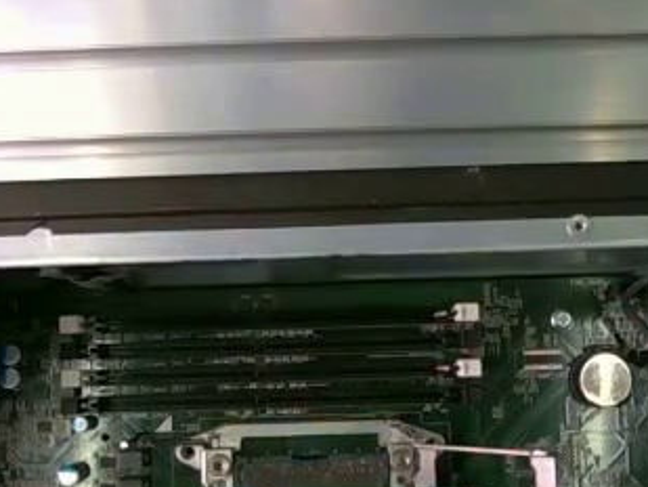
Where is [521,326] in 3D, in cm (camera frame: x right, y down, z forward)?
(7.6, 3.3, 32.5)

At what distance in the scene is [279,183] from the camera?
0.178 metres

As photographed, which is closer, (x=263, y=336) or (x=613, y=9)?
(x=263, y=336)

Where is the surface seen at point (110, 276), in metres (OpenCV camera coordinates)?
(-0.081, 0.012, 0.311)

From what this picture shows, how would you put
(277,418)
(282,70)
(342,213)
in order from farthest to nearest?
(282,70) → (277,418) → (342,213)

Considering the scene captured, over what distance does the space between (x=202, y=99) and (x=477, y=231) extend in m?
0.185

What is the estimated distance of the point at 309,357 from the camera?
1.048 ft

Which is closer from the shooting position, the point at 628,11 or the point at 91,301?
the point at 91,301

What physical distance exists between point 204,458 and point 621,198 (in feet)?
0.630

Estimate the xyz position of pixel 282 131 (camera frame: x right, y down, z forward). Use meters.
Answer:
(-0.017, -0.044, 0.334)

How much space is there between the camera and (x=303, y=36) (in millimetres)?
339

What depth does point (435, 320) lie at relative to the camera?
321mm

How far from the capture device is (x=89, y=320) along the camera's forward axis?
31.6cm

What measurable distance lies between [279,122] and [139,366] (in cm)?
11.1

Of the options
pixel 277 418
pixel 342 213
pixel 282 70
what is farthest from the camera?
pixel 282 70

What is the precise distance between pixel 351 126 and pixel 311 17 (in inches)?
1.88

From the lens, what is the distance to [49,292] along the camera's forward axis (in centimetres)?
32.0

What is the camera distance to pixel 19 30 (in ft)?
1.108

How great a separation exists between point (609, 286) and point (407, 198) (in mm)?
178

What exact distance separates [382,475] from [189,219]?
0.171m

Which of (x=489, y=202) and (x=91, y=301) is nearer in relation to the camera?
(x=489, y=202)

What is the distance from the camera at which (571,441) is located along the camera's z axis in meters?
0.319

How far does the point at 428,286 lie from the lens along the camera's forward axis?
0.324 meters
